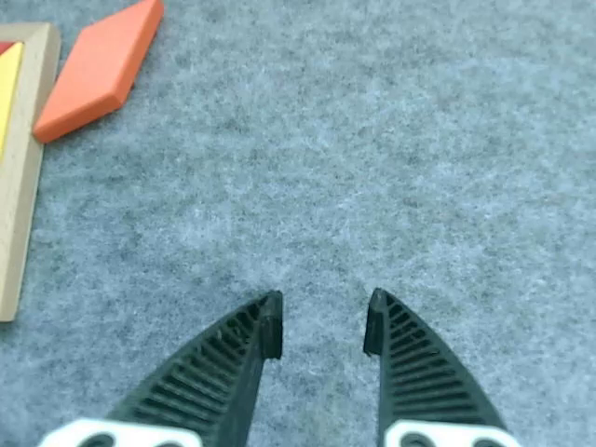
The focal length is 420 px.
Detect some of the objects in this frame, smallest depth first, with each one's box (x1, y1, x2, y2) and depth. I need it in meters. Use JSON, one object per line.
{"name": "orange diamond block", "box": [34, 0, 164, 142], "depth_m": 0.164}
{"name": "yellow puzzle block", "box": [0, 43, 24, 160], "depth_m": 0.168}
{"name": "wooden puzzle tray", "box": [0, 23, 61, 321], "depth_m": 0.169}

